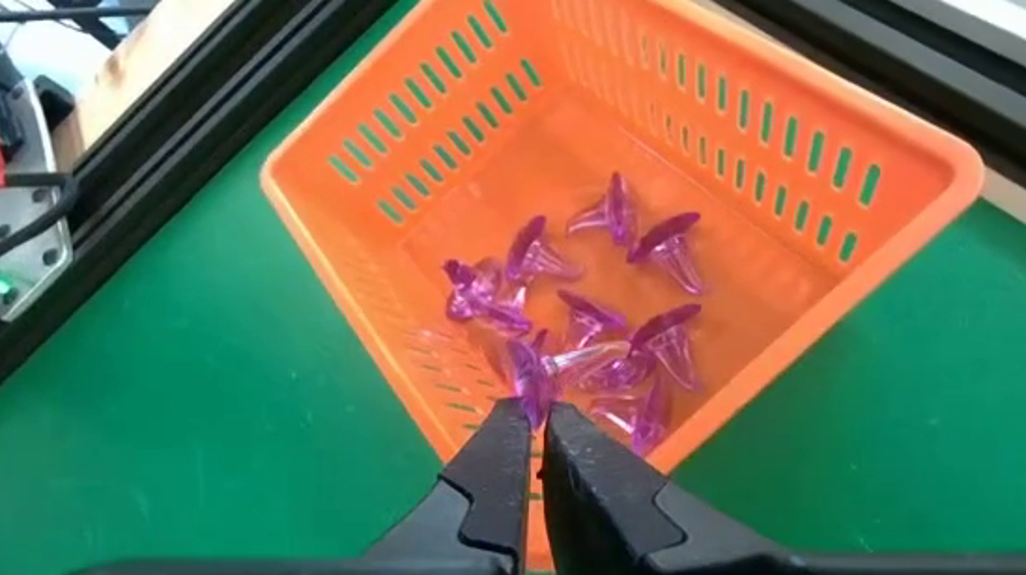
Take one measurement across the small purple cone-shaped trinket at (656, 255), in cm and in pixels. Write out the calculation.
Actual span ≈ 1.7 cm
Opposite edges: (628, 257), (688, 254)
Span in the image = √((688 − 628)² + (257 − 254)²) = 60 px
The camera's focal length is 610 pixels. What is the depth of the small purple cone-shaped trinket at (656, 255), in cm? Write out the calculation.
Depth = focal length × actual span ÷ span in the image = 610 × 1.7 ÷ 60 = 17.3 cm
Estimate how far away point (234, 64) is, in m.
0.30
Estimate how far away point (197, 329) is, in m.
0.27
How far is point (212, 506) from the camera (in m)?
0.23
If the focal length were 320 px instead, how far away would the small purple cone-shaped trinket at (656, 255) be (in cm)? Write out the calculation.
Depth = focal length × actual span ÷ span in the image = 320 × 1.7 ÷ 60 = 9.1 cm
